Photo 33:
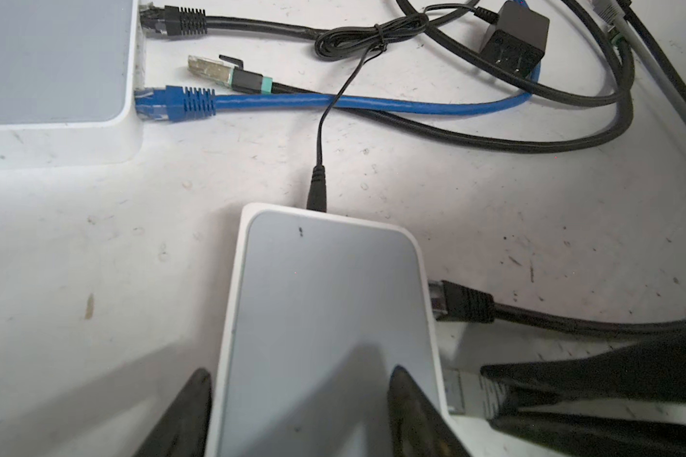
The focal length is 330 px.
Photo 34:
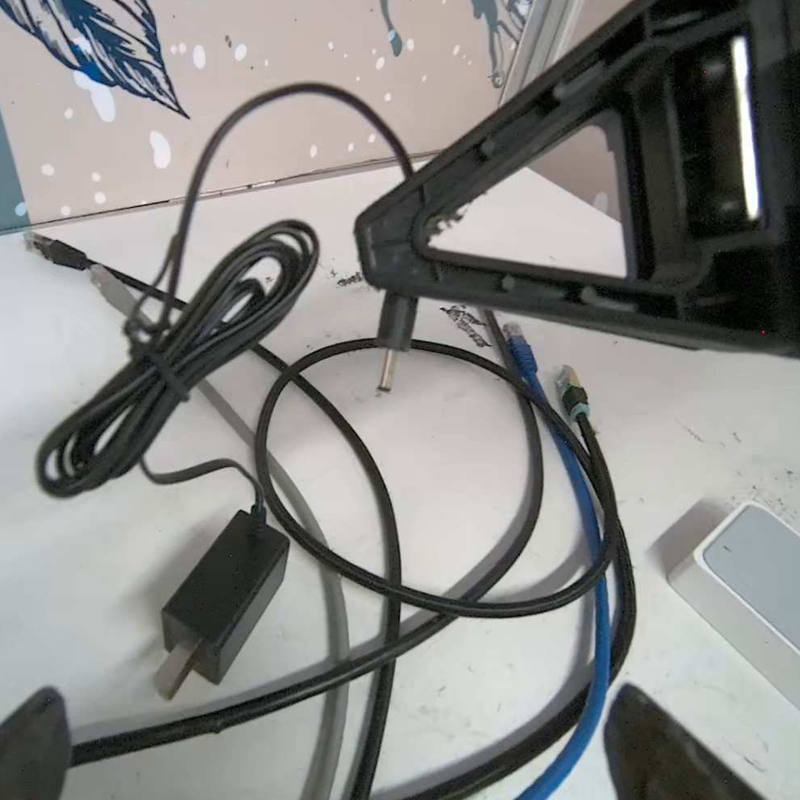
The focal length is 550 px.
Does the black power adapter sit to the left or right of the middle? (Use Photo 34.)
left
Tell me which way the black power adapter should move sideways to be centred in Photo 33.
left
